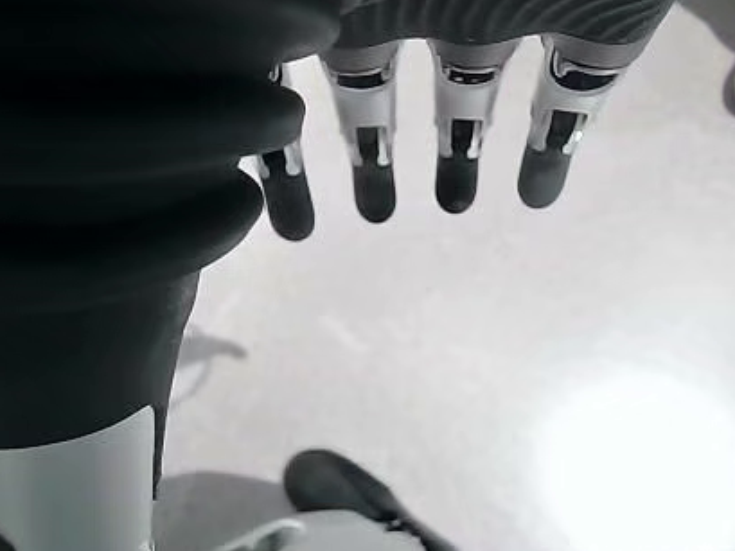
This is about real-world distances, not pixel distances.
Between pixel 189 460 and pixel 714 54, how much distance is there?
0.776 meters

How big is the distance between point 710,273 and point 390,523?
43.6 cm

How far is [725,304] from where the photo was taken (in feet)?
1.893

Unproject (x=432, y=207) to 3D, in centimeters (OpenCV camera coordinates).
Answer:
(7.5, -7.9, 64.5)

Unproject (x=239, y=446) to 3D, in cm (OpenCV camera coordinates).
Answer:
(-13.3, 18.0, 59.4)

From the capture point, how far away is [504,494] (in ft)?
1.799

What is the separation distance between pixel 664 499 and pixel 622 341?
16.3 centimetres

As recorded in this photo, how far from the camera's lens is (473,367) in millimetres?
589

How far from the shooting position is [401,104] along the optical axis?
68.7 cm

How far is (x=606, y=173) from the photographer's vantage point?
63.3 cm

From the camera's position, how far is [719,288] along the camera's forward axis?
1.911 feet

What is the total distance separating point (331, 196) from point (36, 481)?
0.616m

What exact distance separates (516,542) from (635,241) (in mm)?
349

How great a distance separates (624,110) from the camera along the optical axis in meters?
0.653

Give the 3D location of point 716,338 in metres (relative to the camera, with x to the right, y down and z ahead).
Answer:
(0.375, 0.068, 0.568)

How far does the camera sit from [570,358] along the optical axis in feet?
1.900

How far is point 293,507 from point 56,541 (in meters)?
0.546

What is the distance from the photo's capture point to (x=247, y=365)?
2.028 ft
